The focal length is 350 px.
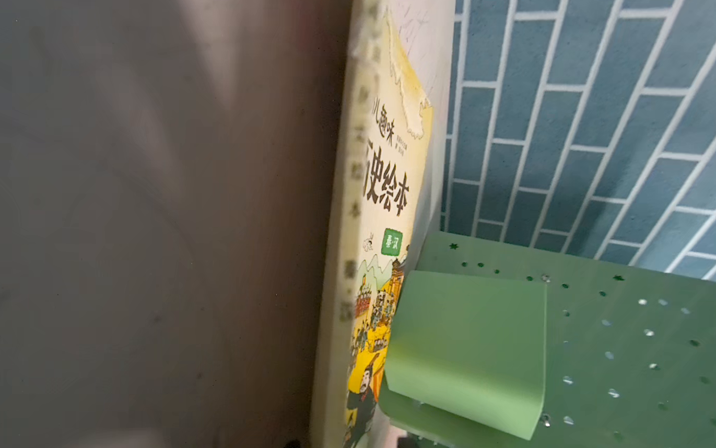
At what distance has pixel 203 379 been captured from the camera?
76 mm

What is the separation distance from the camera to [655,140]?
0.376 m

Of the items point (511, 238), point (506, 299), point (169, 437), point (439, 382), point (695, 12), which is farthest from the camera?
point (511, 238)

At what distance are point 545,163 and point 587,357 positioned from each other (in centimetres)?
23.7

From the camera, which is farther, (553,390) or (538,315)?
(553,390)

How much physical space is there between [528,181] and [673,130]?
5.49 inches

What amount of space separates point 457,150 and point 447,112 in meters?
0.078

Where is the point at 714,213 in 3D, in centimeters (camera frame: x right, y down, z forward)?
(39.4, -0.9, 40.1)

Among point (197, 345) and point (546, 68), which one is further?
point (546, 68)

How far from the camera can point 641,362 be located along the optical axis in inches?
10.33

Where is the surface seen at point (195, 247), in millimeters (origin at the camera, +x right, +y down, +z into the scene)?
(-32, 5, 69)

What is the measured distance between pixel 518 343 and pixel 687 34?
297 millimetres

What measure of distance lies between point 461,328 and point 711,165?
34.3 cm

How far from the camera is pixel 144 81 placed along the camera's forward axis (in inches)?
2.16

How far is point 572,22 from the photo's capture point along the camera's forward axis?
1.117 feet

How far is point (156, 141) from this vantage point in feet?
0.190

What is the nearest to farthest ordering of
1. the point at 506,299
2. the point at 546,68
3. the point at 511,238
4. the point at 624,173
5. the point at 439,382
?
the point at 439,382, the point at 506,299, the point at 546,68, the point at 624,173, the point at 511,238

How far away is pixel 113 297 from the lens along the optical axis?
0.054m

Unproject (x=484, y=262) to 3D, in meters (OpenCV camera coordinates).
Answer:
(0.128, 0.038, 0.357)

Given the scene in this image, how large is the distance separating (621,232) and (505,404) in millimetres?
368

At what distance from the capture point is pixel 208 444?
0.080m

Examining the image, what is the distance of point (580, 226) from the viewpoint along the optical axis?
0.474 m

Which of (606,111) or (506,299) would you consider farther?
(606,111)
